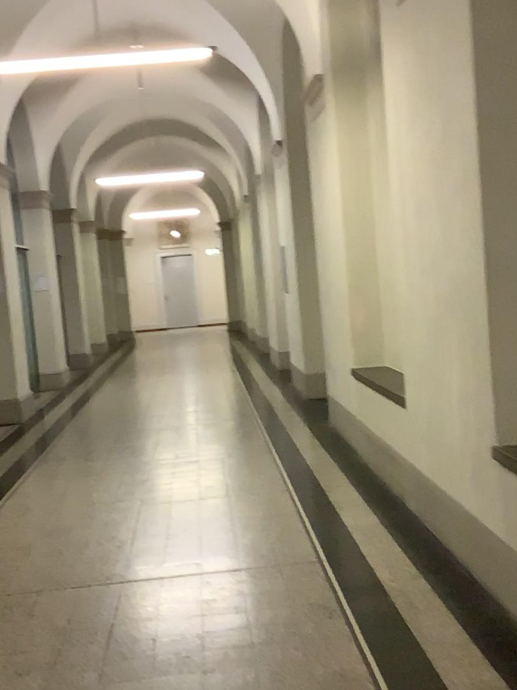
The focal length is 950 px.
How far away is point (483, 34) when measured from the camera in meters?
3.77

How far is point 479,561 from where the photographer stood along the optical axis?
14.3 ft

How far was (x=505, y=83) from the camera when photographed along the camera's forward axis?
377 cm

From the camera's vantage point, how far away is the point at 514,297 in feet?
12.7

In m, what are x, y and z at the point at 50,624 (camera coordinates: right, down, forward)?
(-0.92, 1.24, 4.22)

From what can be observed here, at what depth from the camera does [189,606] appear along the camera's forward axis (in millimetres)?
4301

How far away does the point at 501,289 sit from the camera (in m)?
3.88

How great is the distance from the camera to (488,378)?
155 inches

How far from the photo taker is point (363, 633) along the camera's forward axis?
3856 millimetres

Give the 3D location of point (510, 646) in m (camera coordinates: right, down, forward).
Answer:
(0.96, 1.15, 3.63)

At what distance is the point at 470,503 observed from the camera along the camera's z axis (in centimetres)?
438
